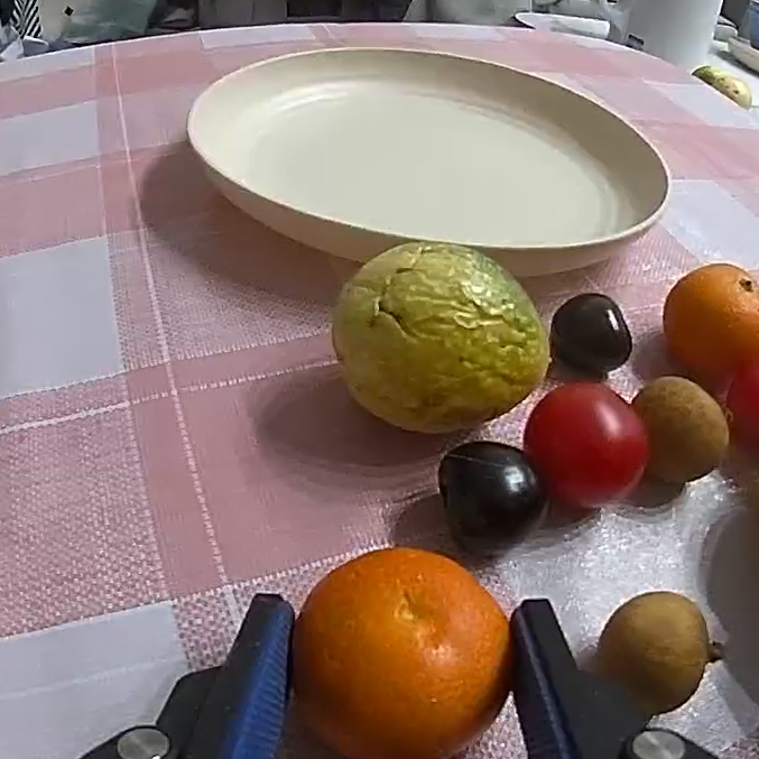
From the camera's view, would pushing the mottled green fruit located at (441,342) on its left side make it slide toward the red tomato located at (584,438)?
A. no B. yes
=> B
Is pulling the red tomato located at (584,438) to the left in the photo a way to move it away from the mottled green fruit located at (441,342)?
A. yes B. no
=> B
